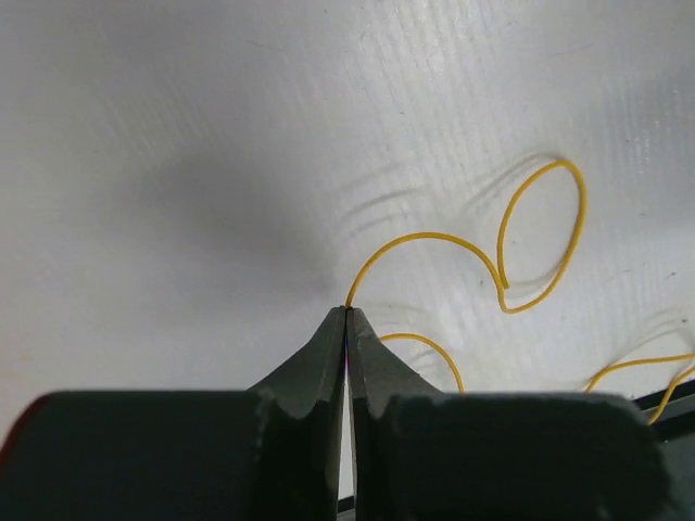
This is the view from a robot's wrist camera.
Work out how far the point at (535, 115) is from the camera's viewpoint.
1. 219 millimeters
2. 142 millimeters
2.
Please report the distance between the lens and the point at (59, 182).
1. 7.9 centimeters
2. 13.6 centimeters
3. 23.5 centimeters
2.
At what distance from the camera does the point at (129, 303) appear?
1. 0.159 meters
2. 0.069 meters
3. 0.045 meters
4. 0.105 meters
1.
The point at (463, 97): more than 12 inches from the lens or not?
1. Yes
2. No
2.
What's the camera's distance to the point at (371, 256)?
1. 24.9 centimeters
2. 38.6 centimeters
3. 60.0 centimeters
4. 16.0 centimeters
4.
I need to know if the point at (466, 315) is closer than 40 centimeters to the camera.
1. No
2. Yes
2.
